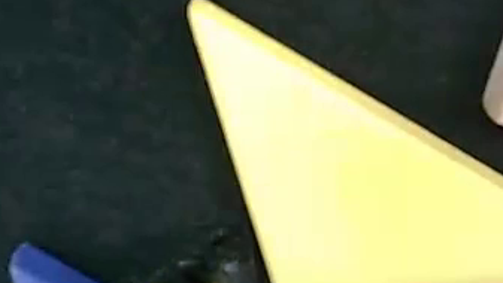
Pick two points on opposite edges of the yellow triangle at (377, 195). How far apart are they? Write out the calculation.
True size ≈ 3.8 cm
Opposite edges: (256, 234), (482, 163)
Apparent size = √((482 − 256)² + (234 − 163)²) = 237 px
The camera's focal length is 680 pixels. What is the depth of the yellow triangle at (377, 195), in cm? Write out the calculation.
Depth = focal length × true size ÷ apparent size = 680 × 3.8 ÷ 237 = 10.9 cm
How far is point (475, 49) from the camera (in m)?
0.103
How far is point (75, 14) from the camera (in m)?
0.098
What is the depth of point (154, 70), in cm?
10.3
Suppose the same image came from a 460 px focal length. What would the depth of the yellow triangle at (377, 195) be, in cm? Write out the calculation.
Depth = focal length × true size ÷ apparent size = 460 × 3.8 ÷ 237 = 7.4 cm
